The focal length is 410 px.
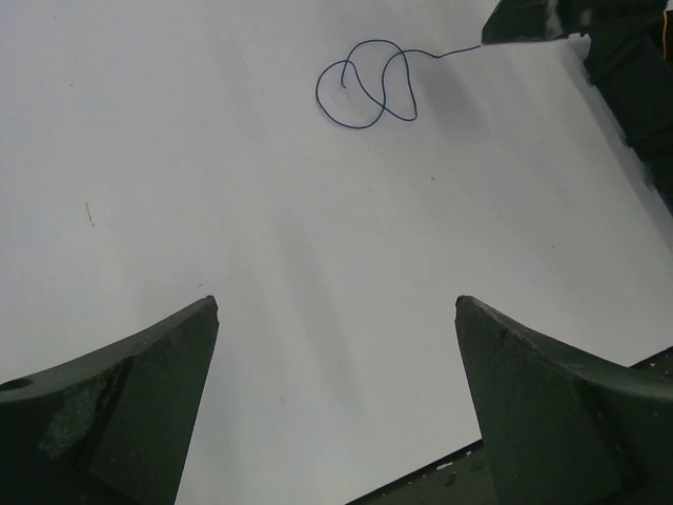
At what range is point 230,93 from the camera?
0.427 meters

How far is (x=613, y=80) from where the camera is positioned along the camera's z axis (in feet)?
1.557

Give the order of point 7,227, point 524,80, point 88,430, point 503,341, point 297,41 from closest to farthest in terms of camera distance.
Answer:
point 88,430, point 503,341, point 7,227, point 297,41, point 524,80

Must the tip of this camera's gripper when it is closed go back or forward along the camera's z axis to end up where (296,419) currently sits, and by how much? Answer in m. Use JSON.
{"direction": "forward", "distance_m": 0.195}

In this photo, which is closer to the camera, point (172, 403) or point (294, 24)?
point (172, 403)

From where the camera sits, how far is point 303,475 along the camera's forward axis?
13.09 inches

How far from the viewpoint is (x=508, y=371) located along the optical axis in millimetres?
103

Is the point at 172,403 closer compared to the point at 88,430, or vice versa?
the point at 88,430

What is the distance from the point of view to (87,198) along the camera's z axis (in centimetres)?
37.4

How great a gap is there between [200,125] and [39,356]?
250 mm

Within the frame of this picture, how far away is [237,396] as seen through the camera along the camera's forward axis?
0.343 m

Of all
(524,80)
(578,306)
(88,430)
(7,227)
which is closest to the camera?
(88,430)

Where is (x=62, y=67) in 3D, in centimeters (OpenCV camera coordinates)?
(-28.0, -18.9, 40.9)

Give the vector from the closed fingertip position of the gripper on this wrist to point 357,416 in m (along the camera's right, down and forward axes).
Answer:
(0.016, 0.120, 0.202)

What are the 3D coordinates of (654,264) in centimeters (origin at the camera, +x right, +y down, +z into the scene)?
(33.8, 0.9, 43.7)

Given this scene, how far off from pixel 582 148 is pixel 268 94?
360mm

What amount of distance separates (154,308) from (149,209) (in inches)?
3.67

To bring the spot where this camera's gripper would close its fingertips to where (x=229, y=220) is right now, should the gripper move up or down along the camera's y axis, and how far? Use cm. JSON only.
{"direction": "up", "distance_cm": 5.1}

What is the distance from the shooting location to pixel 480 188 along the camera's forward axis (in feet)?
1.427

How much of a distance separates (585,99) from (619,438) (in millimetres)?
544

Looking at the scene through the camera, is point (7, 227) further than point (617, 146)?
No

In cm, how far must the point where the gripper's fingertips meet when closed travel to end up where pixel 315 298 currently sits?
22.9

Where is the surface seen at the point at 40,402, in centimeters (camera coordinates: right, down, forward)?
(-4.6, 2.2, 6.2)

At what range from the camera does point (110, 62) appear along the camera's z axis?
0.419m

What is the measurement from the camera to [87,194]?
375 mm

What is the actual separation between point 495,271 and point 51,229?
41.7 centimetres

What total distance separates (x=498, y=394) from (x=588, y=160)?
0.455 metres
